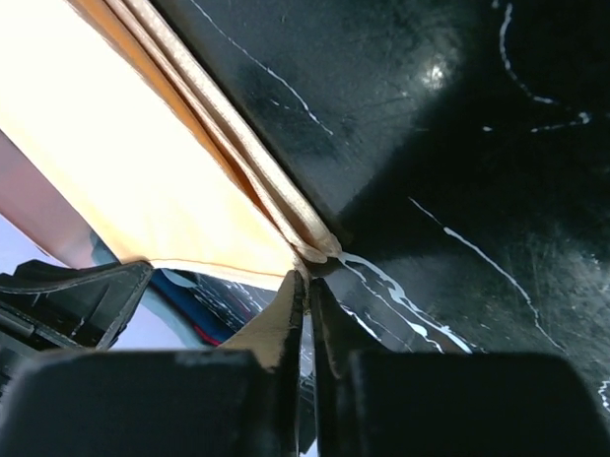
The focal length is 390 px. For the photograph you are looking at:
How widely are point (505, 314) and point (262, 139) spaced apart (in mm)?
78

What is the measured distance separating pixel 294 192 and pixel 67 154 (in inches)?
8.20

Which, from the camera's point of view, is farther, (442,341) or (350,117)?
(442,341)

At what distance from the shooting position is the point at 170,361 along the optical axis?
34mm

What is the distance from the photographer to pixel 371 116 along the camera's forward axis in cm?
7.5

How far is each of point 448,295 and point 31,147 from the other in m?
0.308

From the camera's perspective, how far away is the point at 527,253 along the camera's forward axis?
0.074 meters

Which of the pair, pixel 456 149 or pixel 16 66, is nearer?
pixel 456 149

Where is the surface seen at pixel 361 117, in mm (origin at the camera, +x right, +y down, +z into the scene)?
(11, -22, 77)

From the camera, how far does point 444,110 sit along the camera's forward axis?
2.49 inches

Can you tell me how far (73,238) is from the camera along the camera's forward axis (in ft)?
1.830

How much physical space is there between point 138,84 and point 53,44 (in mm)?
52

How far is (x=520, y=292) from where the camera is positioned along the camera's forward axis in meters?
0.084

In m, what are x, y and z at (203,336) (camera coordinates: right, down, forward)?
(-0.147, 0.157, 0.559)

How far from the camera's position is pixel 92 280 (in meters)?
0.306

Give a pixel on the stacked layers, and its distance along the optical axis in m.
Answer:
[141, 162], 0.182 m

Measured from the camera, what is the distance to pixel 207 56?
0.311 ft

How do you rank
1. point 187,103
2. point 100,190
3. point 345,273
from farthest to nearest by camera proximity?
point 100,190, point 345,273, point 187,103
